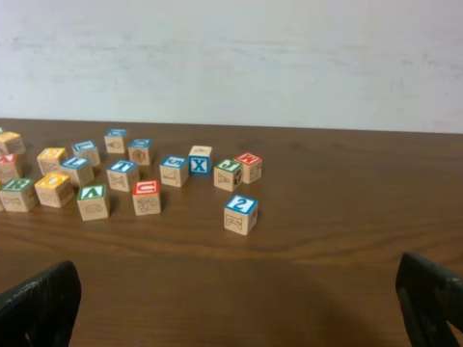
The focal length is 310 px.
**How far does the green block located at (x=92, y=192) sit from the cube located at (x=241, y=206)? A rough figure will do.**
176 mm

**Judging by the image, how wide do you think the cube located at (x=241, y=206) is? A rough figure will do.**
36 mm

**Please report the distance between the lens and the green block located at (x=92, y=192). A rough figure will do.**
366 mm

